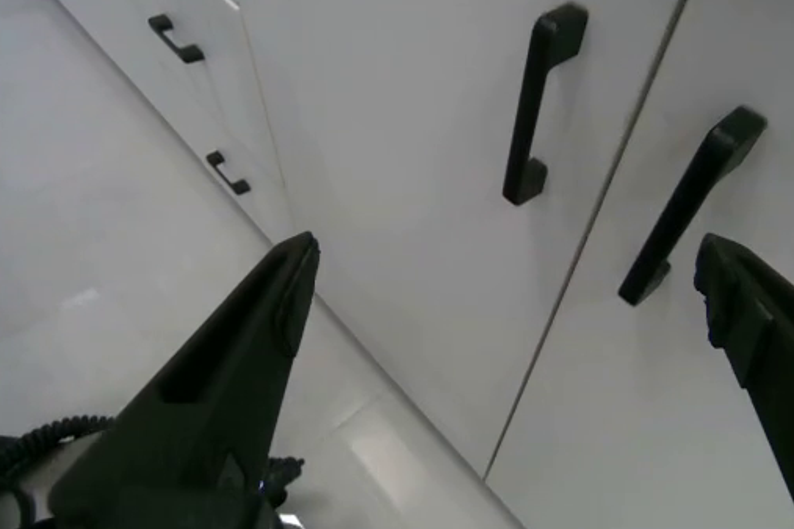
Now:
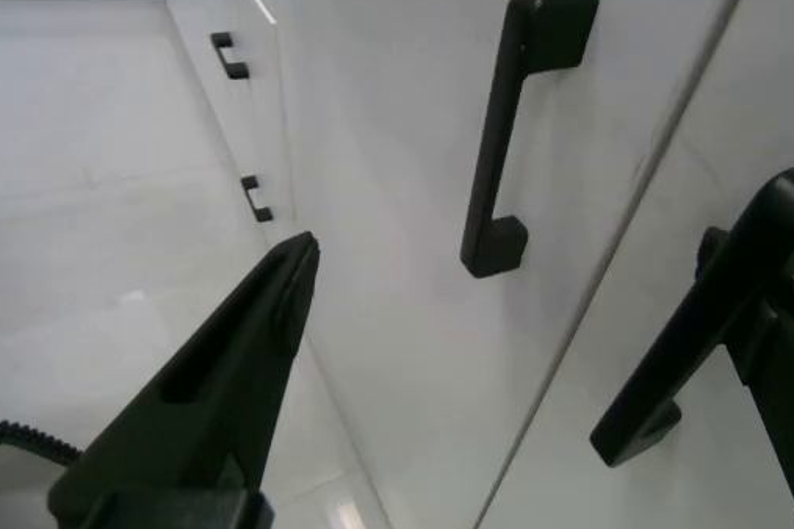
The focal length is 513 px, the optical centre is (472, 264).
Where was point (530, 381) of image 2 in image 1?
[557, 270]
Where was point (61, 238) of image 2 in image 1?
[28, 248]
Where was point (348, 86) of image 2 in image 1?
[348, 66]
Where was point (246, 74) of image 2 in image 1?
[201, 55]
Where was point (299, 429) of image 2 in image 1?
[322, 372]
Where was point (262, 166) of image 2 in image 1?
[230, 141]
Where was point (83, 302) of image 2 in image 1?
[77, 304]
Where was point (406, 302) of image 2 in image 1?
[432, 237]
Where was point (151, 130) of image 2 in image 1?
[79, 121]
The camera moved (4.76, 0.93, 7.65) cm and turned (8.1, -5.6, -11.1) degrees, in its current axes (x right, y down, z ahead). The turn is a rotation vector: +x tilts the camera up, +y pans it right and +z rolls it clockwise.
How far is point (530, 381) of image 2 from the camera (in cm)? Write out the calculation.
Match in image 1: (557, 270)
Lens distortion: small
Without the rotation = (557, 270) rotated by (-8.1, 5.6, 11.1) degrees = (601, 366)
Disparity in x = 601 - 530 = 71 px
Pixels from centre = 601 - 472 = 129 px
Depth = (focal length · move right - pixels from centre · move ahead) / disparity = (513 · 4.76 - 129 · 7.65) / 71 = (2441.88 - 986.85) / 71 = 1455.03 / 71 = 20.5 cm
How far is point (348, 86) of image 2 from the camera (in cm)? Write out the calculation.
Match in image 1: (348, 66)
Lens distortion: small
Without the rotation = (348, 66) rotated by (-8.1, 5.6, 11.1) degrees = (435, 133)
Disparity in x = 435 - 348 = 87 px
Pixels from centre = 435 - 472 = -37 px
Depth = (focal length · move right - pixels from centre · move ahead) / disparity = (513 · 4.76 - (-37) · 7.65) / 87 = (2441.88 - (-283.05)) / 87 = 2724.93 / 87 = 31.3 cm
